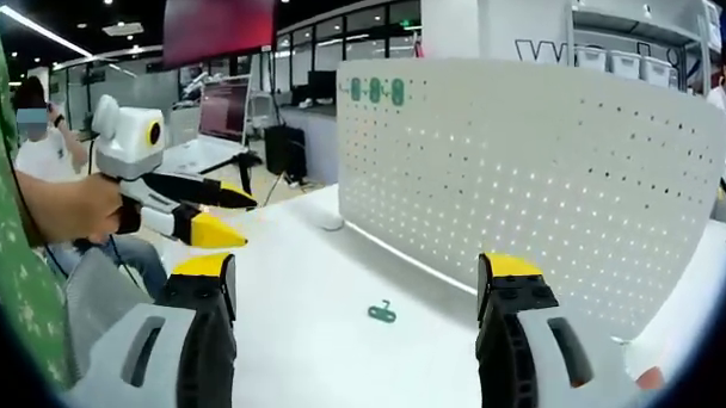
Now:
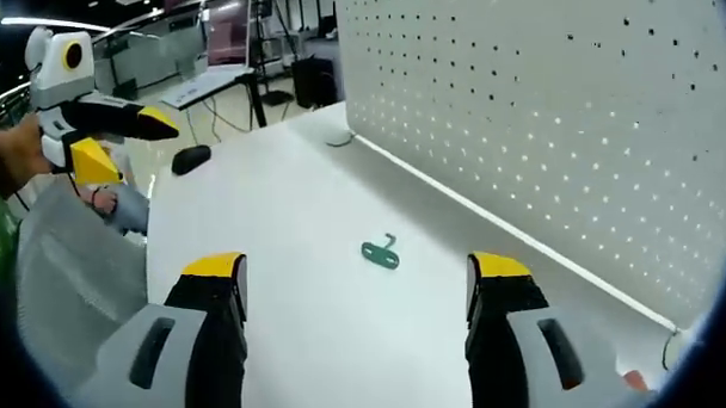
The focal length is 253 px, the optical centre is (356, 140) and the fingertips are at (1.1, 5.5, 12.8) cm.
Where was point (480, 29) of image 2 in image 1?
[463, 151]
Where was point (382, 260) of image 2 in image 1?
[382, 317]
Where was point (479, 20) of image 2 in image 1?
[463, 145]
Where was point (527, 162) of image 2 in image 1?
[499, 240]
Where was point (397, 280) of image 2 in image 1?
[394, 332]
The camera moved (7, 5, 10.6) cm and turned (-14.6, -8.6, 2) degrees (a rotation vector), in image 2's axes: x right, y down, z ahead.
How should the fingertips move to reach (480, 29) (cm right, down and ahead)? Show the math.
Same point in image 1: (463, 151)
Lens distortion: too large to triangulate
Depth by eye ≈ 21.0 cm
Right of the camera ≈ 12.2 cm
Down from the camera ≈ -11.0 cm
Offset = (right, down, depth) - fingertips = (12.2, -11.0, 21.0) - (1.1, 5.5, 12.8) = (11.1, -16.5, 8.2) cm
If I closed now, would that point be between the fingertips? no
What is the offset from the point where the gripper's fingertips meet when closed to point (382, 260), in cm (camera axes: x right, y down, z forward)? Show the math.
Same point in image 1: (382, 317)
Lens distortion: too large to triangulate
Depth by eye ≈ 23.9 cm
Right of the camera ≈ 2.7 cm
Down from the camera ≈ 12.4 cm
Offset = (right, down, depth) - fingertips = (2.7, 12.4, 23.9) - (1.1, 5.5, 12.8) = (1.6, 6.9, 11.1) cm
If I closed now, would that point be between the fingertips? no
